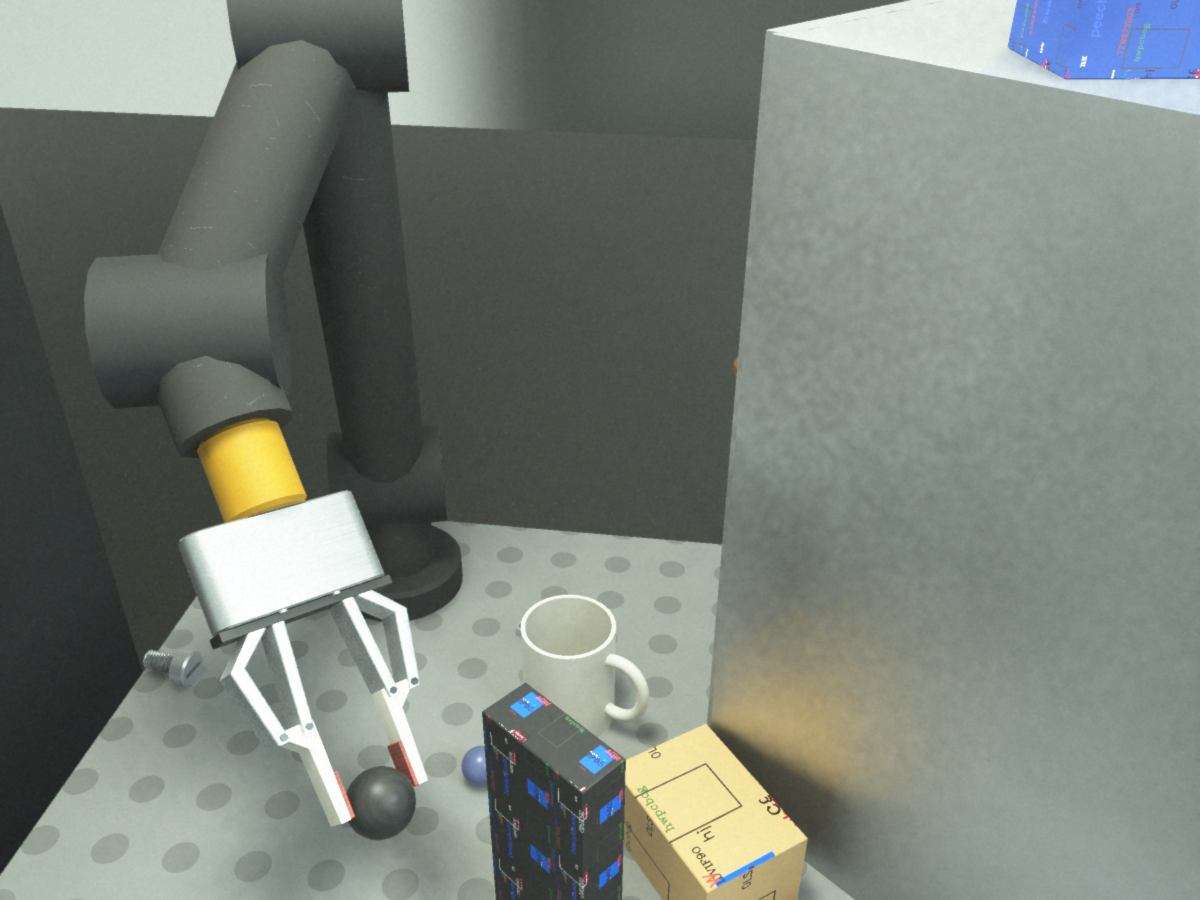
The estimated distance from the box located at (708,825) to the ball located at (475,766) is 19.3cm.
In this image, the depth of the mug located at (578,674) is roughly 81.8cm.
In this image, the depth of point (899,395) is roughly 55.4cm.
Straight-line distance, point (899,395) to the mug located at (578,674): 37.5cm.
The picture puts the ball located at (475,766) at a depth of 80.5cm.
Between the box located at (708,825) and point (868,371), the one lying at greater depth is the box located at (708,825).
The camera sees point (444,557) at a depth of 100.8cm.
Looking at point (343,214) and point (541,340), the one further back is point (541,340).
